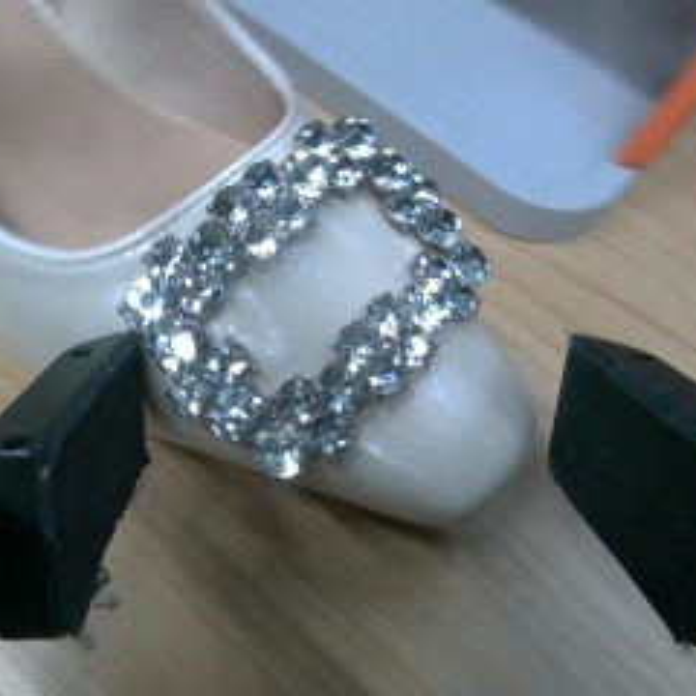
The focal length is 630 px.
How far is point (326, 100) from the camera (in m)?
0.174
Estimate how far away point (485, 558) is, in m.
0.122
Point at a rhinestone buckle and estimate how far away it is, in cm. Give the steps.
Location: (294, 427)
Edge pixels: (181, 416), (423, 174)
Span in pixels = √((423 - 181)² + (416 - 174)²) = 342 px
Actual span ≈ 4.8 cm
Distance = focal length · actual span / span in pixels = 630 · 4.8 / 342 = 8.8 cm
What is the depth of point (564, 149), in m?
0.161
